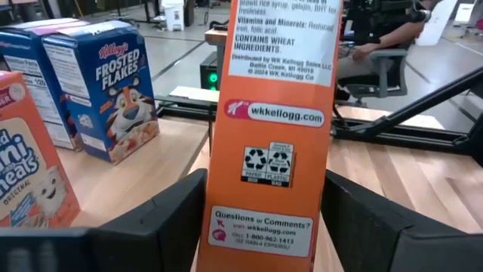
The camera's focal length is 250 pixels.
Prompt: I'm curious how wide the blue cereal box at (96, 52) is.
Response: I'd say 8.1 centimetres.

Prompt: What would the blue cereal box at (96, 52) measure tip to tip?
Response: Roughly 12.5 centimetres at its longest.

